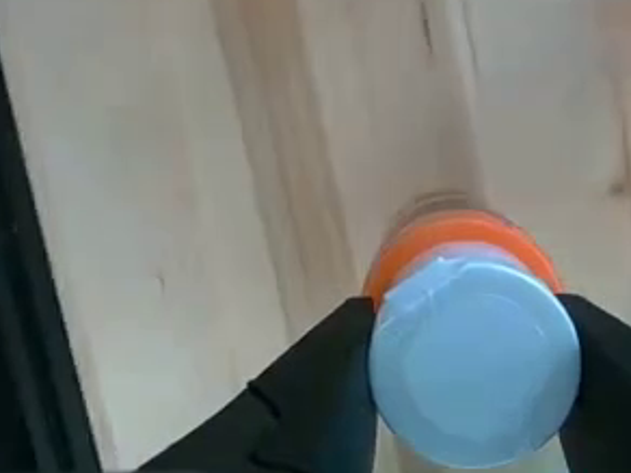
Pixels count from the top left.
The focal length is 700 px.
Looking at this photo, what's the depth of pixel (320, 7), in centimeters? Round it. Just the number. 21
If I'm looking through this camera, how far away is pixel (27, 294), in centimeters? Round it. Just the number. 24
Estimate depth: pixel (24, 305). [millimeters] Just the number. 242
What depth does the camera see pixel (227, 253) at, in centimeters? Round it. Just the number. 23
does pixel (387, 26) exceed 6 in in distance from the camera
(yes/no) yes
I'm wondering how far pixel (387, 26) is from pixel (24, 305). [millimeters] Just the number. 147
